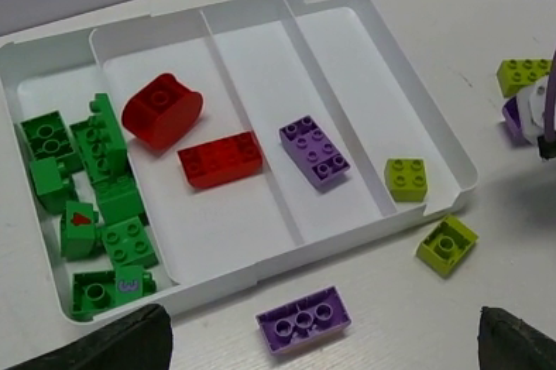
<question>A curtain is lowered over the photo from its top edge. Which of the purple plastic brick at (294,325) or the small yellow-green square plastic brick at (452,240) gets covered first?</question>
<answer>the small yellow-green square plastic brick</answer>
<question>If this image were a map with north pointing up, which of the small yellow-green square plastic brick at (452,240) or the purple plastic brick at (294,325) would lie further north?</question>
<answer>the small yellow-green square plastic brick</answer>
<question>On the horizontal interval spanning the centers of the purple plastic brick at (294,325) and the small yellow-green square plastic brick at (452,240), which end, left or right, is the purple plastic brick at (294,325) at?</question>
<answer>left</answer>
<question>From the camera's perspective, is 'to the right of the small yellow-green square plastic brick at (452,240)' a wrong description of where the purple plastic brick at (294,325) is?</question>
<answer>yes</answer>
